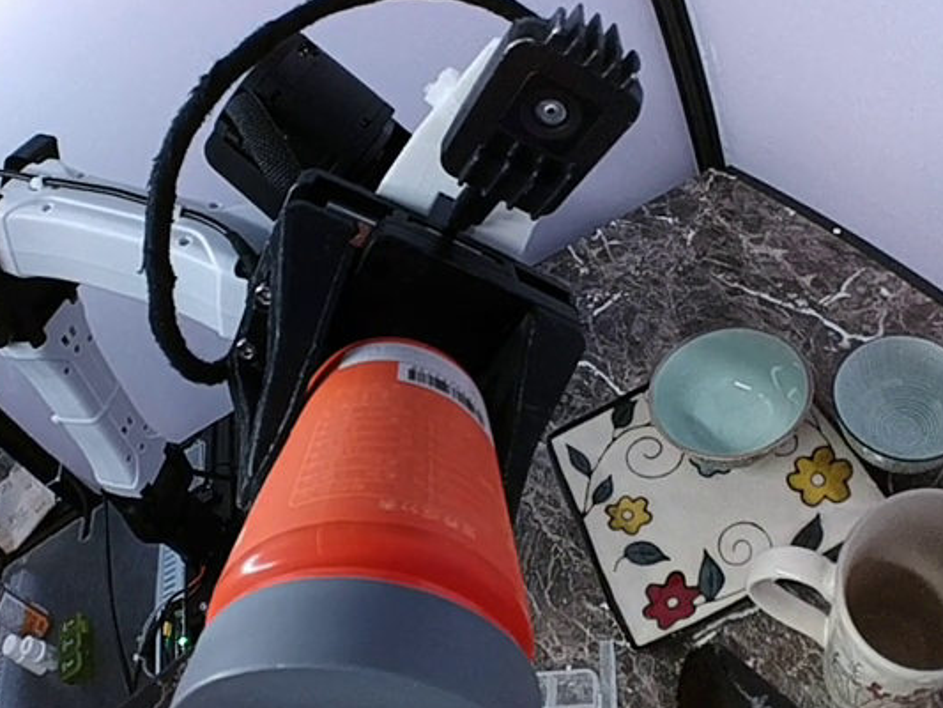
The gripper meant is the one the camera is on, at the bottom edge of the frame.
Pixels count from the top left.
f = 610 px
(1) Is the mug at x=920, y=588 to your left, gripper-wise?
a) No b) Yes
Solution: a
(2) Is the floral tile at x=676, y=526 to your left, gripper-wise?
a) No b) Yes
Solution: a
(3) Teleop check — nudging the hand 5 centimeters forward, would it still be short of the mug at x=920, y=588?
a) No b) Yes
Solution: b
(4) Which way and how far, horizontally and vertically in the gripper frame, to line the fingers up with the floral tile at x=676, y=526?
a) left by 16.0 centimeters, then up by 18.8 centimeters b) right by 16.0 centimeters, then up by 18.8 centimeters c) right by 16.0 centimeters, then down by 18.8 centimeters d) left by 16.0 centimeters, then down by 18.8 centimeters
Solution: c
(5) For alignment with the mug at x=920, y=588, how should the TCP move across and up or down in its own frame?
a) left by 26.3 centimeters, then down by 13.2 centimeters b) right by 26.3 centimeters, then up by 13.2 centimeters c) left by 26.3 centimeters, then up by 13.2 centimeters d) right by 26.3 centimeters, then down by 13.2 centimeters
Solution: d
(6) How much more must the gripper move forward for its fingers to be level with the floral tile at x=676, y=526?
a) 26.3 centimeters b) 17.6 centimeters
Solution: a
